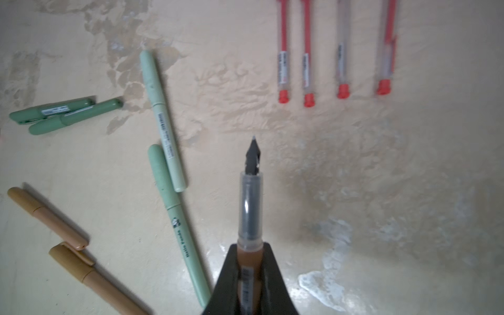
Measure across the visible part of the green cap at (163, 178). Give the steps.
True span ~ 5.7 cm
Endpoints: (152, 145), (173, 207)
Span in pixels = sqrt((173 - 152)**2 + (207 - 145)**2) = 65 px
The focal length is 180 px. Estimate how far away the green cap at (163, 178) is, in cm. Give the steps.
Distance = focal length * true span / span in pixels = 180 * 5.7 / 65 = 15.8 cm
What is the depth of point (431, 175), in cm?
11.7
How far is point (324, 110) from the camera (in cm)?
13.9
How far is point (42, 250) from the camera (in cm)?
21.3
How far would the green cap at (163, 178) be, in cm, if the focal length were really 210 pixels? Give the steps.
Distance = focal length * true span / span in pixels = 210 * 5.7 / 65 = 18.4 cm
